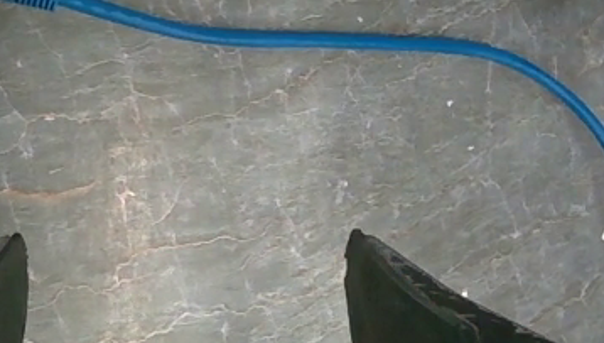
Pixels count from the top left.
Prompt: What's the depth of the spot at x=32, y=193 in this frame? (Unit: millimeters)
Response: ~257 millimeters

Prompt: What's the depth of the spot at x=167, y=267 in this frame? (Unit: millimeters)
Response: ~290 millimeters

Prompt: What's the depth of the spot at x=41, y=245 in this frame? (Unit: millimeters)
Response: ~262 millimeters

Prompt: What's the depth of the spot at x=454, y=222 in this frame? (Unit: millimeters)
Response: ~363 millimeters

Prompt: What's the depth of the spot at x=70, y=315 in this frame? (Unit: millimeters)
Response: ~273 millimeters

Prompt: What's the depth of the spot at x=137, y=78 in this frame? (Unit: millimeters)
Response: ~269 millimeters

